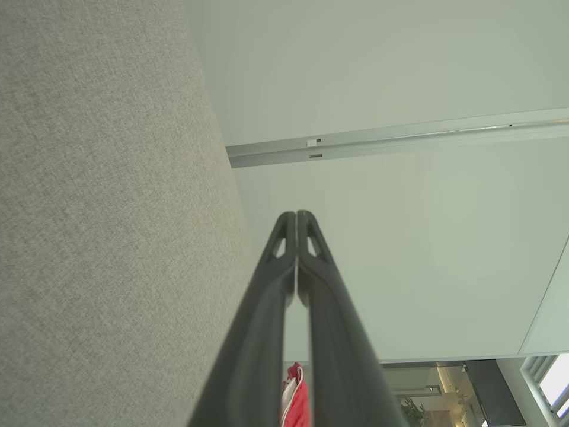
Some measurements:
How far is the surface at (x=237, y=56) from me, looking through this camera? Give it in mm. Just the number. 641
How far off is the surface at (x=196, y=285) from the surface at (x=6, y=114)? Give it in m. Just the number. 0.211
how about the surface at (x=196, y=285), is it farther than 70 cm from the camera No
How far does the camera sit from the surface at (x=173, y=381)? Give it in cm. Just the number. 24.9
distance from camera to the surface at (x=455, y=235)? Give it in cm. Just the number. 81.0
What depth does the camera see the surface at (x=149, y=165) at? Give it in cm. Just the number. 23.3
